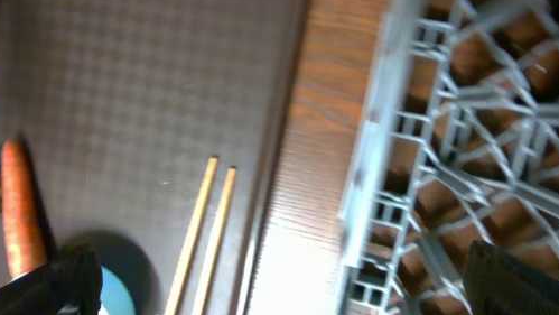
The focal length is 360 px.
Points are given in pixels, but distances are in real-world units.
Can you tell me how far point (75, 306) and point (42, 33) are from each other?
1.092ft

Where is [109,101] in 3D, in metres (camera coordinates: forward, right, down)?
(0.323, -0.152, -0.050)

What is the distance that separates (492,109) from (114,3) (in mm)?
318

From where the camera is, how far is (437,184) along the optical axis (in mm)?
278

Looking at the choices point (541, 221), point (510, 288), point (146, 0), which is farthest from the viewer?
point (146, 0)

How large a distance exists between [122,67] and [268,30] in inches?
5.27

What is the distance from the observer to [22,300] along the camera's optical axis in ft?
0.216

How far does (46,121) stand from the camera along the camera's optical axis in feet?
1.111

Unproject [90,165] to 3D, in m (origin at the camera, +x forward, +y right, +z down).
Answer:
(0.335, -0.173, 0.007)

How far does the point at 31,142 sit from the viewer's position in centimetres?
34.5

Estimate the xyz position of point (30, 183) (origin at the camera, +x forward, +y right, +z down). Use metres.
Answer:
(0.349, -0.237, 0.024)

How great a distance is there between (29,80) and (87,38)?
0.238ft

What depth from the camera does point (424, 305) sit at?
293 mm

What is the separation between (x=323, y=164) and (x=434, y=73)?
109mm

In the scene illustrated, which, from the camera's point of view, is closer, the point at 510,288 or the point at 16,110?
the point at 510,288

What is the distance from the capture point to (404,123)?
268mm

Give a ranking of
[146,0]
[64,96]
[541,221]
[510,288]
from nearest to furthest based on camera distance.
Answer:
1. [510,288]
2. [541,221]
3. [146,0]
4. [64,96]

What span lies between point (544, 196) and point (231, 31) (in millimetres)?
248

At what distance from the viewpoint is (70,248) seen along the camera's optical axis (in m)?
0.352

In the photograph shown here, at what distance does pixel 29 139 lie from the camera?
0.345 metres

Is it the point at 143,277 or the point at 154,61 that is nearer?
the point at 154,61

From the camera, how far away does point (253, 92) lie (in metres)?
0.297

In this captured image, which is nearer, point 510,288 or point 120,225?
point 510,288
